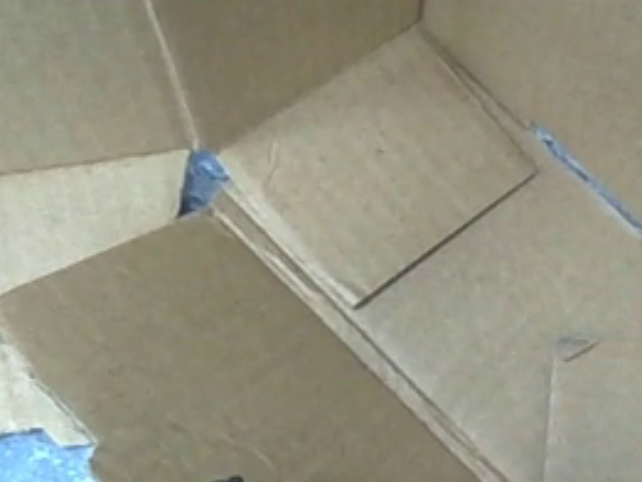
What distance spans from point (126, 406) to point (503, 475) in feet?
0.208

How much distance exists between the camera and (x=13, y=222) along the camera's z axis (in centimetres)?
20.7

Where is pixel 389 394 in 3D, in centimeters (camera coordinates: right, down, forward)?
(1.2, 2.7, 18.9)

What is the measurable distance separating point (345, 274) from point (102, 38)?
0.184ft

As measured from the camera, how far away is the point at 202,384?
0.181 metres

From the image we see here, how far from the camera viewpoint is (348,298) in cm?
19.6

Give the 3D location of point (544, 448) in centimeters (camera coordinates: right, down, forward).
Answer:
(3.9, 3.7, 18.4)

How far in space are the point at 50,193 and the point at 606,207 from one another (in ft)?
0.330

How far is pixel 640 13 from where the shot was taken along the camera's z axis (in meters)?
0.149

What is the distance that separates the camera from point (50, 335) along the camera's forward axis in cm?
17.9

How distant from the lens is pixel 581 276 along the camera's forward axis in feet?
0.634

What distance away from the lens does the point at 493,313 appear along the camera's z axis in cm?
19.3

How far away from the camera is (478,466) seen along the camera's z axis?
0.184 m

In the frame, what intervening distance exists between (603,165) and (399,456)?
0.063 meters

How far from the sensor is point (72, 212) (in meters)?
0.206

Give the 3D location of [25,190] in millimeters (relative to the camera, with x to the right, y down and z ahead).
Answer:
(-50, -8, 208)
